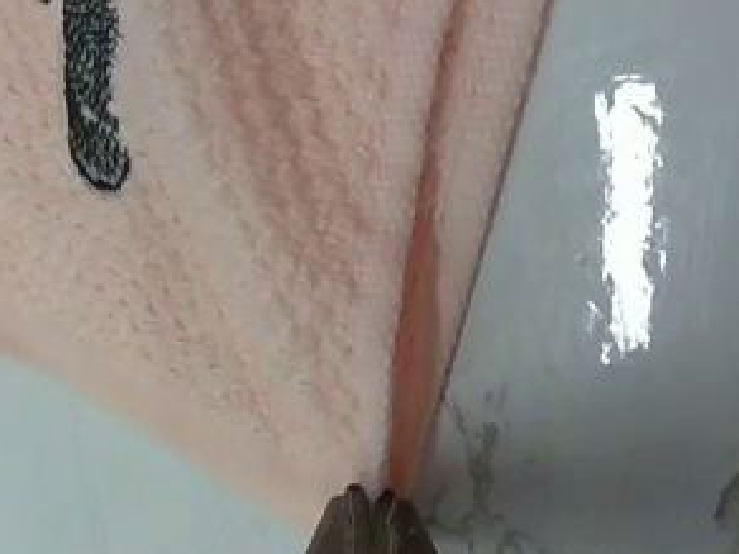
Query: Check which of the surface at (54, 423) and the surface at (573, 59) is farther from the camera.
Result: The surface at (54, 423)
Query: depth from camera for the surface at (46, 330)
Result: 17.9 centimeters
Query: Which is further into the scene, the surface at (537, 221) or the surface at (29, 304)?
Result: The surface at (29, 304)
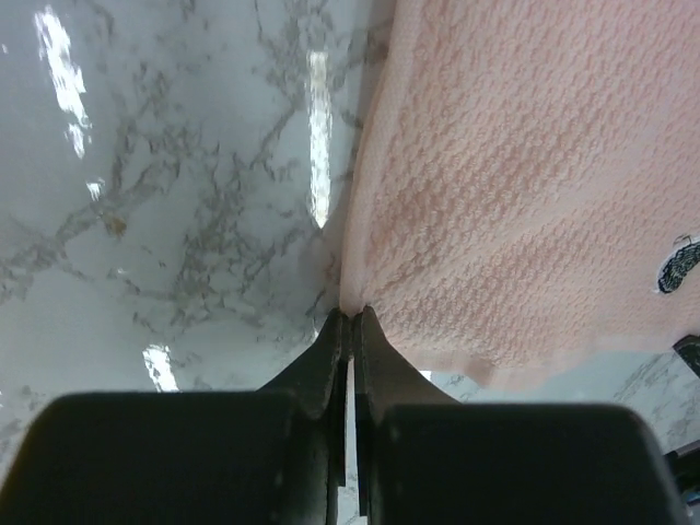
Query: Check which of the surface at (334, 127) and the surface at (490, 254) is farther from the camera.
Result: The surface at (490, 254)
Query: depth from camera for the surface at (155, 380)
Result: 13.9 centimeters
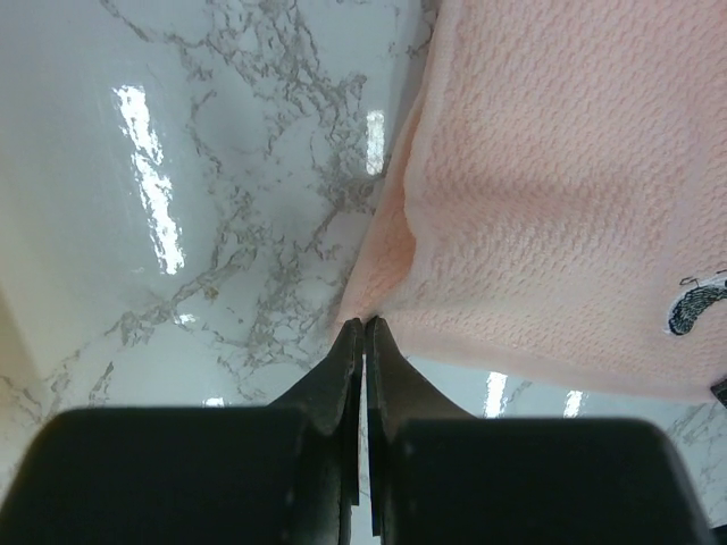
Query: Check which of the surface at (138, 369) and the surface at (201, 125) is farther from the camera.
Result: The surface at (138, 369)
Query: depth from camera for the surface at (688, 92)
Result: 16.3 centimeters
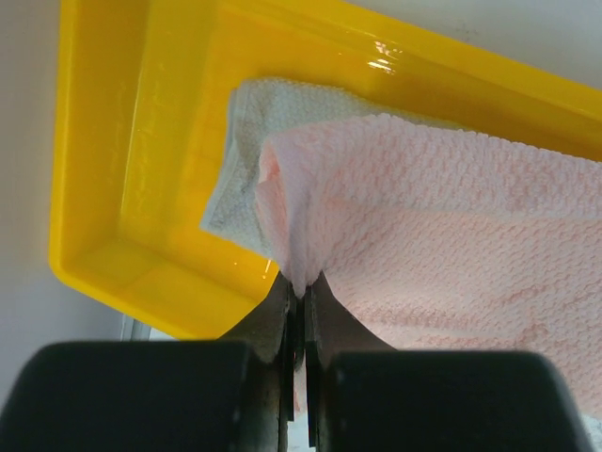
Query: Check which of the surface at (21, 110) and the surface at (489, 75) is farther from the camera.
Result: The surface at (21, 110)
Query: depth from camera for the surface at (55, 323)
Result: 33.5 centimeters
